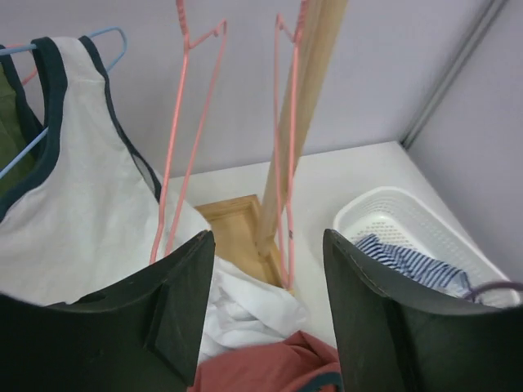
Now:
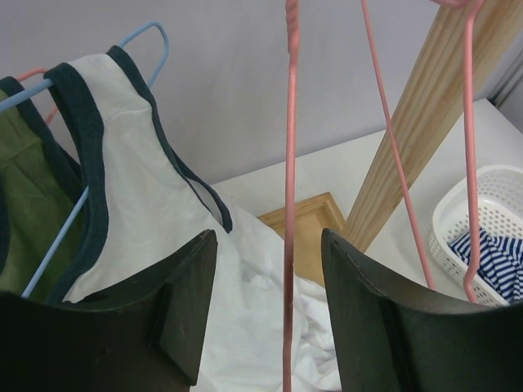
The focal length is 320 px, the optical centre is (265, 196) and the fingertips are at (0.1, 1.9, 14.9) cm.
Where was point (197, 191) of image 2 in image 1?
[133, 155]
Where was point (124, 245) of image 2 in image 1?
[67, 182]
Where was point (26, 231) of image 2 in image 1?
out of view
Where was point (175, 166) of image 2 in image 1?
[117, 130]
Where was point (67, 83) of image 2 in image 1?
[47, 49]
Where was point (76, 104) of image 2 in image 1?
[50, 64]
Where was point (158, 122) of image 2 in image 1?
[108, 94]
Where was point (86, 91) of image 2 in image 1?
[59, 57]
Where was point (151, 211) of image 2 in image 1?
[93, 161]
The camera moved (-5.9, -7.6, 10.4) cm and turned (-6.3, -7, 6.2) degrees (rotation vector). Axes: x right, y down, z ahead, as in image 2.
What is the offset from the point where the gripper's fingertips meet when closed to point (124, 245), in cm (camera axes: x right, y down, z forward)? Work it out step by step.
Match in image 1: (67, 182)
Lens distortion: small
With the camera's turn undone = (67, 182) rotated by (6.3, 7, -6.2) degrees = (114, 167)
Shift in y = 167 − 245 = -78 px
Pixels from centre = 167 − 196 = -29 px
Depth = (focal length × move down − pixels from centre × move ahead) / shift = (320 × (-7.6) − (-29) × 10.4) / (-78) = (-2432 − (-301.6)) / (-78) = -2130.4 / (-78) = 27.3 cm
Right of the camera = (x − centre x) × depth / focal length = (124 − 265) × 27.3 / 320 = -12.0 cm
Down from the camera = (y − centre y) × depth / focal length = (245 − 196) × 27.3 / 320 = 4.2 cm
Offset = (right, down, depth) − fingertips = (-12.0, 4.2, 27.3) − (0.1, 1.9, 14.9) = (-12.1, 2.3, 12.4) cm
Between the fingers? no
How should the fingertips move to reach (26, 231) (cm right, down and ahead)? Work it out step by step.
Match in image 1: out of view, so can't triangulate
Depth by eye ≈ 25.7 cm
Right of the camera ≈ -19.5 cm
Down from the camera ≈ 2.8 cm
Offset = (right, down, depth) − fingertips = (-19.5, 2.8, 25.7) − (0.1, 1.9, 14.9) = (-19.6, 0.9, 10.8) cm
Between the fingers? no
